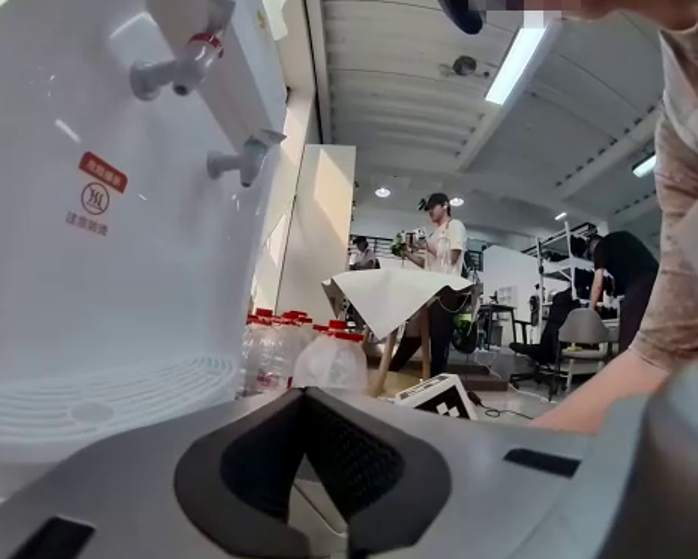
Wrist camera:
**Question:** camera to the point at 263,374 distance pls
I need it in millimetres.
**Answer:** 841 mm.

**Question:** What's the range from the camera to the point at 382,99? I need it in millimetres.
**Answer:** 2258 mm.

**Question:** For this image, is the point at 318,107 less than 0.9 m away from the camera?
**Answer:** No.

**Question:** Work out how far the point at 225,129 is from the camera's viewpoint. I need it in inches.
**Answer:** 7.7 in.

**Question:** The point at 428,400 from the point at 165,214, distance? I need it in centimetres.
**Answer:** 26.7 cm.

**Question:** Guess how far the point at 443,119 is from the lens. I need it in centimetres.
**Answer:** 244.1 cm.

